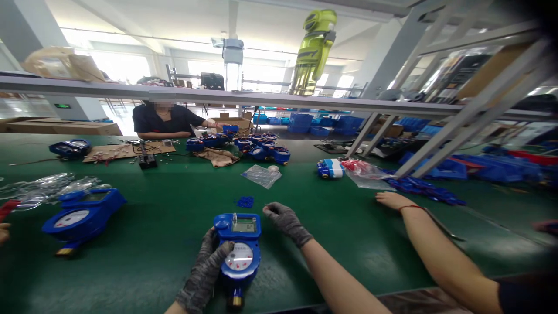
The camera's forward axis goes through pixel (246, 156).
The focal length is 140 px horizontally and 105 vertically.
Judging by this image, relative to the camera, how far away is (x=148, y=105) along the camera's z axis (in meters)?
1.078

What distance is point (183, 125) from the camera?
1.283 metres

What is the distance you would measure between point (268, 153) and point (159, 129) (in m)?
1.014

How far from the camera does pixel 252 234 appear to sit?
303 mm

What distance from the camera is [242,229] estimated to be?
320 mm

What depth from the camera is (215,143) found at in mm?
1032

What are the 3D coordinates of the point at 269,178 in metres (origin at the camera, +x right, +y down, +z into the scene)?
(0.114, 0.142, 0.657)

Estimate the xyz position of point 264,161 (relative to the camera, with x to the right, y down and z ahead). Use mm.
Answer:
(114, 41, 855)

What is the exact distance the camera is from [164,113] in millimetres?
1159

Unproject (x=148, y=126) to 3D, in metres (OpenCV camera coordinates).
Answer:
(-0.828, -0.338, 1.136)

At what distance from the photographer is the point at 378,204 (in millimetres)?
589

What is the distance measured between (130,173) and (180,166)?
250 mm

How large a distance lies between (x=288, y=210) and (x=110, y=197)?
1.694 ft

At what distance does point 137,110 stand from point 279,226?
4.613ft

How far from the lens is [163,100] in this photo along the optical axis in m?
1.094

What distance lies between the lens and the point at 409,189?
2.264 ft
